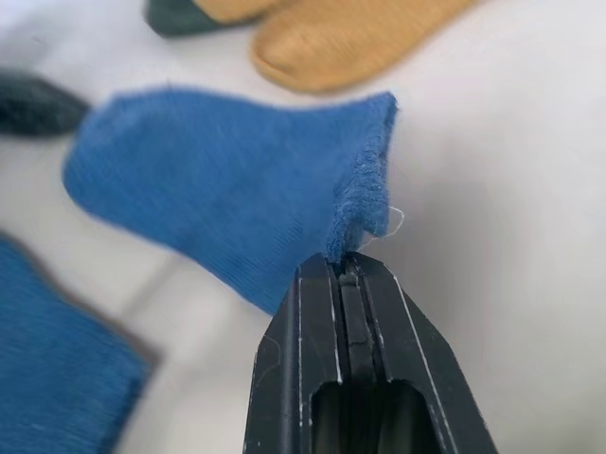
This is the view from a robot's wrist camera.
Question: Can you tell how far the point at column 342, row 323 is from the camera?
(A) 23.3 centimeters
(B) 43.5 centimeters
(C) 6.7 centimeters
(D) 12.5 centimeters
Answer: C

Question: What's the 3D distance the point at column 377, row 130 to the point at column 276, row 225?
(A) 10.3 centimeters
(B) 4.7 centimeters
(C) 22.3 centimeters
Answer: B

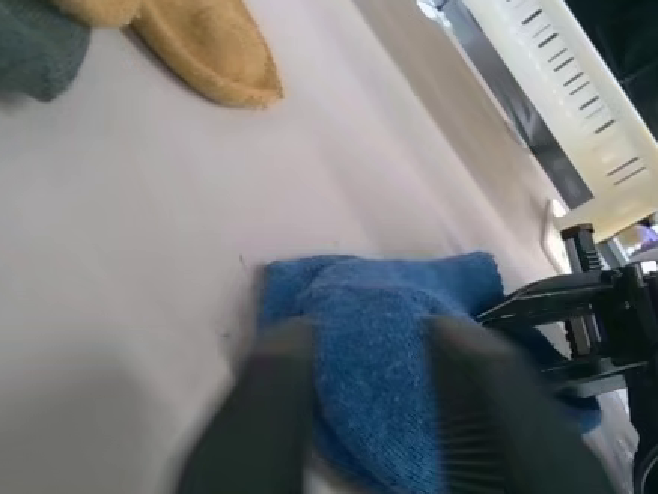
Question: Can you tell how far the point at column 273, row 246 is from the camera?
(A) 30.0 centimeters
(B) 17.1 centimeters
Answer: B

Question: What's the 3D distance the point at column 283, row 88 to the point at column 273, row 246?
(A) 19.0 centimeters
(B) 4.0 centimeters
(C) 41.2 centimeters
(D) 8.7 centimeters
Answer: D

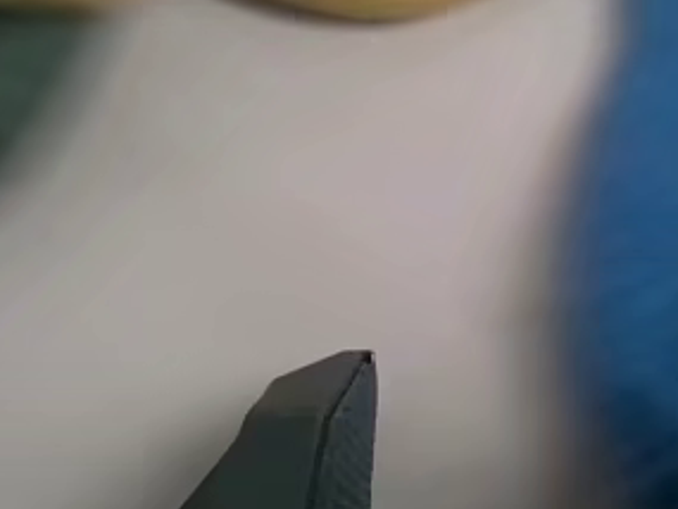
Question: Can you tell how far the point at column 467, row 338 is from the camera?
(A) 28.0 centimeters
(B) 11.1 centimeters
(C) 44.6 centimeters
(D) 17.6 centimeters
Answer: B

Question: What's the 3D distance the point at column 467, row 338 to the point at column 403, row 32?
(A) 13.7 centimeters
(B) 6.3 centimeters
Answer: B

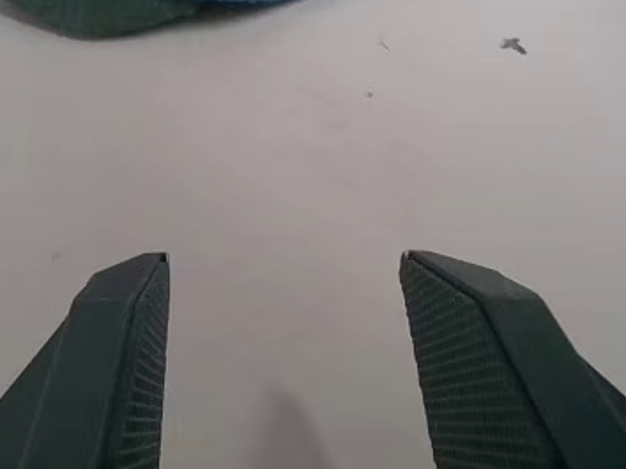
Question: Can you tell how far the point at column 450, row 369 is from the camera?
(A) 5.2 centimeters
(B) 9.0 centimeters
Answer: B

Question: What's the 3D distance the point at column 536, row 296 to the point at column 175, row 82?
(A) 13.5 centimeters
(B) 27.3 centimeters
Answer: A

